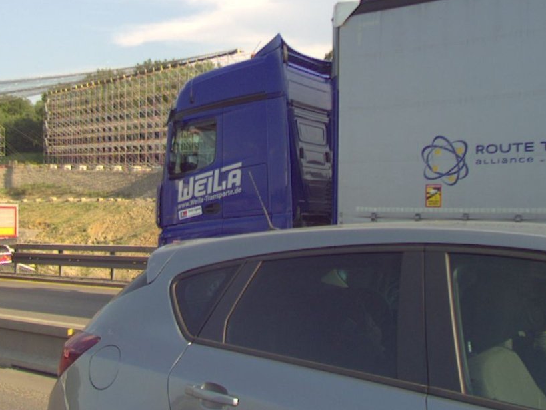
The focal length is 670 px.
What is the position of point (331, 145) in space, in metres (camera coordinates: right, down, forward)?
(0.73, -0.74, 8.74)

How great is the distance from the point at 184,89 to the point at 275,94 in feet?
5.65

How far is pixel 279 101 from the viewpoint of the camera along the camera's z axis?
8898 mm

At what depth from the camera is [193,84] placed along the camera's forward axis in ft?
32.0

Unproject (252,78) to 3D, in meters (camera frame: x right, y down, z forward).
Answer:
(-0.29, -1.66, 9.11)

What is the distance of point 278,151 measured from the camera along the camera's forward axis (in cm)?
884

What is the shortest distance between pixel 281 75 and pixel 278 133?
0.73 meters

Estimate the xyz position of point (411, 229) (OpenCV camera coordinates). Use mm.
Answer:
(636, 113, 3282)

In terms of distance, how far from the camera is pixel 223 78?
9379 mm

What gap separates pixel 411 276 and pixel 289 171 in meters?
6.65

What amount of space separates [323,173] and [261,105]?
5.21 feet

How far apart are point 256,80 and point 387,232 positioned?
665 centimetres

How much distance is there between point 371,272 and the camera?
2147 millimetres

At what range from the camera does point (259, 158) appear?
8969mm

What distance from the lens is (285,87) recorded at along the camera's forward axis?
8.79 m

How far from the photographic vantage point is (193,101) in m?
9.63

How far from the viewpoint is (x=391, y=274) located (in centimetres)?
209
